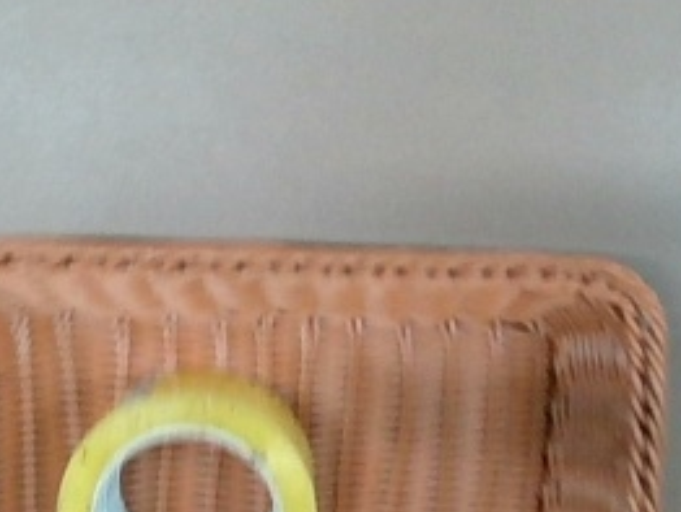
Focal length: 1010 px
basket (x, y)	[292, 266]
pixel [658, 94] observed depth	47.2 centimeters
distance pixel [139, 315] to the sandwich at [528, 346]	not in frame
